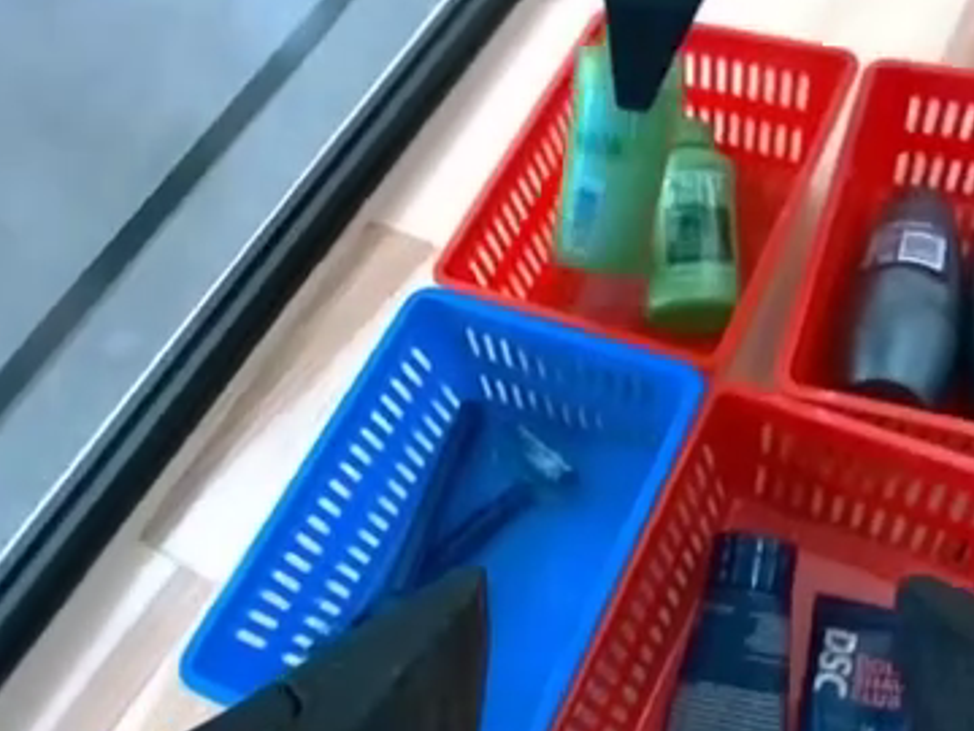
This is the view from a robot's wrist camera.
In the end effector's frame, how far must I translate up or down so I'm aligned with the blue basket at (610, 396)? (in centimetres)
3.1 down

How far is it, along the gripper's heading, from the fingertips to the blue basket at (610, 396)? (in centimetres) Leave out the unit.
20.1

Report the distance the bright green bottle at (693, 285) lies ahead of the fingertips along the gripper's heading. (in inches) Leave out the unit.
9.3

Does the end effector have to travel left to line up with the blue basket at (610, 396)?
Yes.

